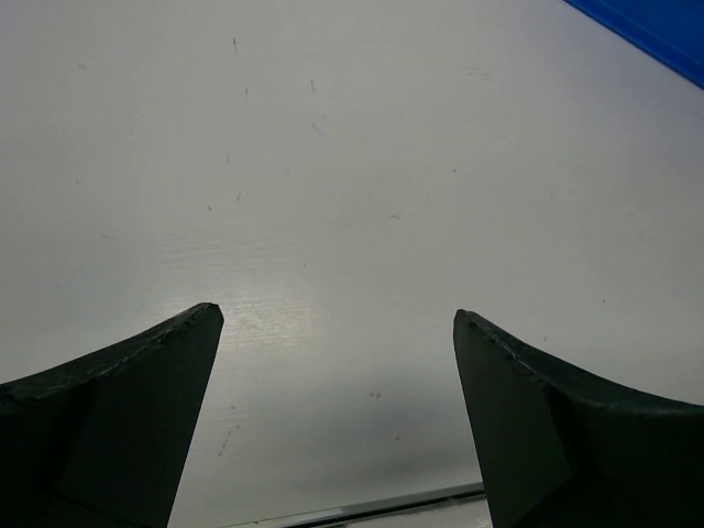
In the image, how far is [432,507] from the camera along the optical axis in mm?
351

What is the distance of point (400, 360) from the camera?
37.4cm

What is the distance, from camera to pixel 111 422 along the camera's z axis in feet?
0.278

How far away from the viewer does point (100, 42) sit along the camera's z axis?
1.322ft

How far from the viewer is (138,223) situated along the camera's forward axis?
37.3cm

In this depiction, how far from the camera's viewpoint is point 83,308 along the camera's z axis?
355 millimetres

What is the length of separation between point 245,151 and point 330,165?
0.079 metres

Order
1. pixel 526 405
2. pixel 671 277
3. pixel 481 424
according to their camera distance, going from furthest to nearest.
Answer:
pixel 671 277
pixel 481 424
pixel 526 405

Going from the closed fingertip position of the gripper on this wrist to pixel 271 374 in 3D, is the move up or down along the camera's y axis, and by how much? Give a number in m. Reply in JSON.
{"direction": "down", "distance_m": 0.072}

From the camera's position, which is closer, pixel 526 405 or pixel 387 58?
pixel 526 405

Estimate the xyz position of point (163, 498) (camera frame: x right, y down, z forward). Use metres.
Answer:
(-0.048, 0.059, 0.109)

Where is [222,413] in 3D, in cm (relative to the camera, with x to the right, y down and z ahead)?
(-10.6, 11.8, 35.1)

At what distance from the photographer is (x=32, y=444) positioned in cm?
6.4

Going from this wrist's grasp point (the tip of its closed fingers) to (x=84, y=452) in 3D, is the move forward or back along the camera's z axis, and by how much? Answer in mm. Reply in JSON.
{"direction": "back", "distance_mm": 73}

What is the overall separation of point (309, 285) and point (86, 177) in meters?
0.218

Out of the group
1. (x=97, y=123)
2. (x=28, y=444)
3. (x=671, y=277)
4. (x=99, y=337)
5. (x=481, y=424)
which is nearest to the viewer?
(x=28, y=444)

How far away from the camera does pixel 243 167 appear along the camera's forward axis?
0.393 meters

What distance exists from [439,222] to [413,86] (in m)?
0.143

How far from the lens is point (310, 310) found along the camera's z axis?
0.375 meters

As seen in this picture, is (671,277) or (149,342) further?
(671,277)

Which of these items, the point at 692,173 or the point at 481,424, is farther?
the point at 692,173

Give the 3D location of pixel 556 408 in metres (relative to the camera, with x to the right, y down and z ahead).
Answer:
(0.036, 0.025, 0.075)

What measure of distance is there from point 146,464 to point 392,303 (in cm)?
29.6

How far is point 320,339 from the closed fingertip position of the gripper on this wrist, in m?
0.227

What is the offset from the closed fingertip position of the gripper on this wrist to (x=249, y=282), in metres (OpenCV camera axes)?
(-0.083, -0.004, 0.224)

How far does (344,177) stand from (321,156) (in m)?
0.029

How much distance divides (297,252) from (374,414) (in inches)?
6.05
